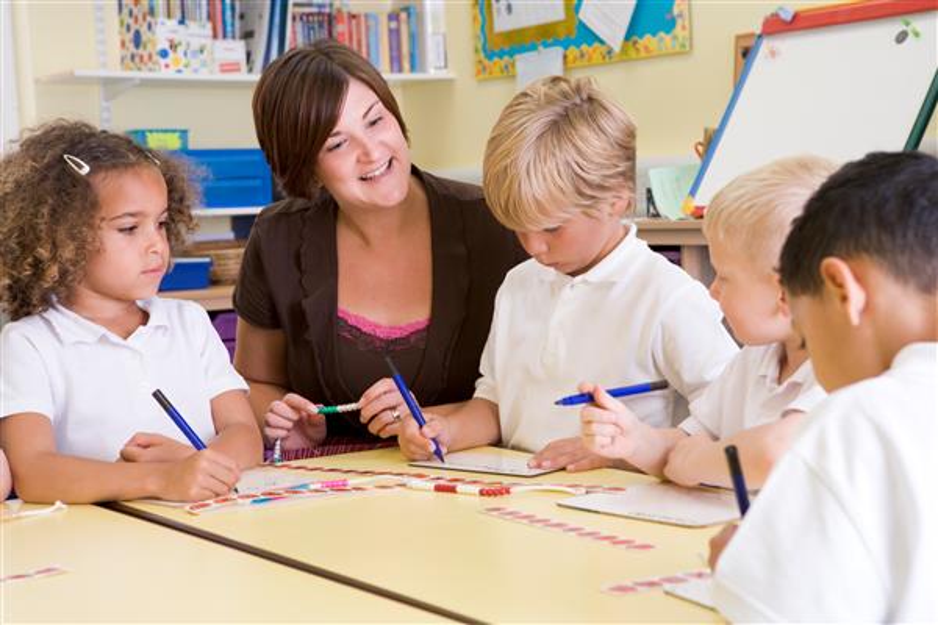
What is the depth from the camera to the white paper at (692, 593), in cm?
103.0
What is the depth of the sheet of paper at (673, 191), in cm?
316.2
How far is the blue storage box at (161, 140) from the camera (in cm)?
381.8
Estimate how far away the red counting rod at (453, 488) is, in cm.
146.1
